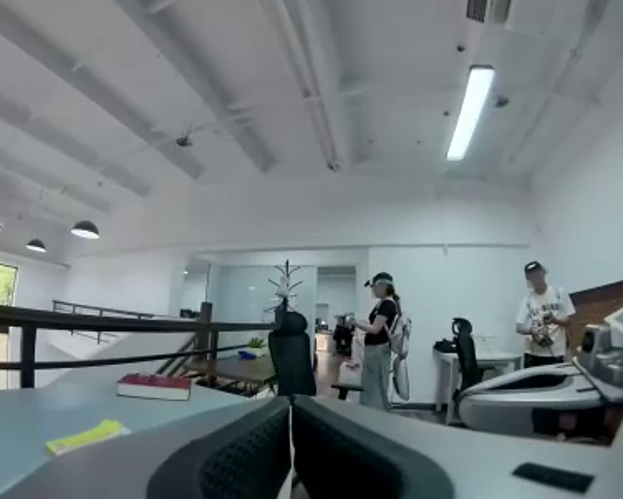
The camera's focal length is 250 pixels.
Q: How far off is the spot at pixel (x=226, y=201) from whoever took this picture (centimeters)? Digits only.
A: 445
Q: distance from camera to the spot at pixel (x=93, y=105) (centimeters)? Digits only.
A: 257
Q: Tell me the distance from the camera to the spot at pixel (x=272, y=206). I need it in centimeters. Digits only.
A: 420
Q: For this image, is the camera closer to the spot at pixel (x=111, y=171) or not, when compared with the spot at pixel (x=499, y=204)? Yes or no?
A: no
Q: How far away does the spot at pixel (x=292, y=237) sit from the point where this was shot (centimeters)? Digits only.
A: 395
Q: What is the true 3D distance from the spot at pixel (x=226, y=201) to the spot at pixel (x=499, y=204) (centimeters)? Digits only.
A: 450
